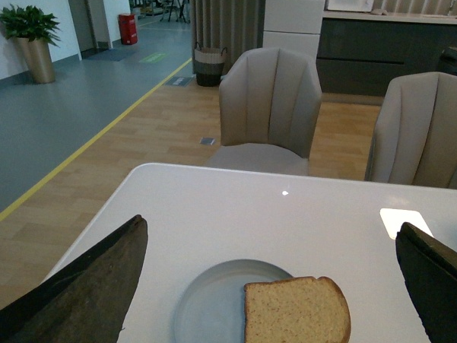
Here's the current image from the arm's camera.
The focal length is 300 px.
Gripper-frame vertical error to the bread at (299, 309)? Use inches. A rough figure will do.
12 inches down

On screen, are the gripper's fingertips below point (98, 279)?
No

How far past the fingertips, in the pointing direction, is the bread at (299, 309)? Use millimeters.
180 millimeters

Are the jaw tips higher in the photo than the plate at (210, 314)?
Yes

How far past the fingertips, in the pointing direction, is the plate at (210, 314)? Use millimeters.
194 millimeters

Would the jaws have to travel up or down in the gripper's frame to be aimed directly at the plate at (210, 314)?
Down

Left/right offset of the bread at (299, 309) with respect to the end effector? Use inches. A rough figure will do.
3 inches to the right

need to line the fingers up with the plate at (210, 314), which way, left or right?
Left

